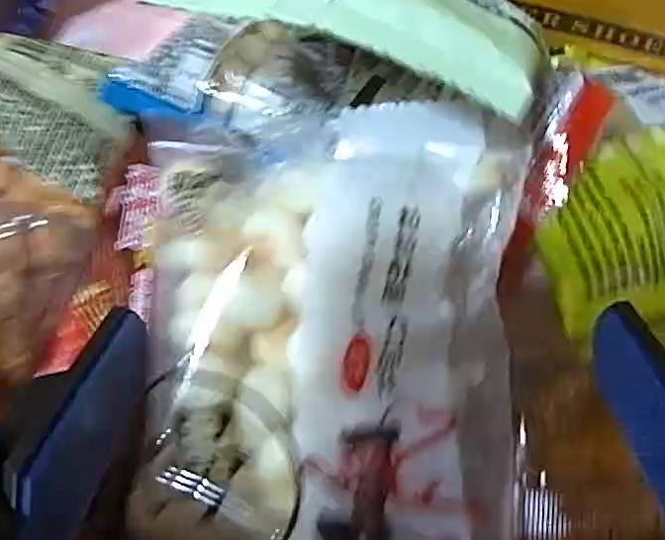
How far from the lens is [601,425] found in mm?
111

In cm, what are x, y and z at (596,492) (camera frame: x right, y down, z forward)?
(5.0, 4.6, 10.7)

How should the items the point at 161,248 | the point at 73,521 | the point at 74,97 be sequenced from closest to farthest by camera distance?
1. the point at 73,521
2. the point at 161,248
3. the point at 74,97

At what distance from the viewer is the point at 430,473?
10.8 cm

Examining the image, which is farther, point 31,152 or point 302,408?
point 31,152

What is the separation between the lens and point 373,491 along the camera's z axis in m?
0.107

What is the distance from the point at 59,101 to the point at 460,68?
11.0 cm

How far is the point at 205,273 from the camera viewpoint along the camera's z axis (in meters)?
0.121

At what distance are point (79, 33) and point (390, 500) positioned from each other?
0.606 ft

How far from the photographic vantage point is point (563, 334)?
0.417ft

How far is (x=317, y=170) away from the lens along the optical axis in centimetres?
12.0

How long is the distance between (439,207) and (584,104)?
52mm

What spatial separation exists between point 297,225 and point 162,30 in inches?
4.69

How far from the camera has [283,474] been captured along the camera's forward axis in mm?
107

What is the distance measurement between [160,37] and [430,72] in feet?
0.421

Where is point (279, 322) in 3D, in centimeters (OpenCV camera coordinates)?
(-1.0, 1.0, 11.3)

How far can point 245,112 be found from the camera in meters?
0.155

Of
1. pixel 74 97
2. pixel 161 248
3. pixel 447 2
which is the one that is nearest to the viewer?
pixel 447 2

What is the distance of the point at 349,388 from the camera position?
0.370 ft

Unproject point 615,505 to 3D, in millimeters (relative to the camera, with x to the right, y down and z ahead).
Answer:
(54, 50, 106)

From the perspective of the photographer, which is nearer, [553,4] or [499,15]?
[499,15]

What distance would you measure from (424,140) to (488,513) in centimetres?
7.3
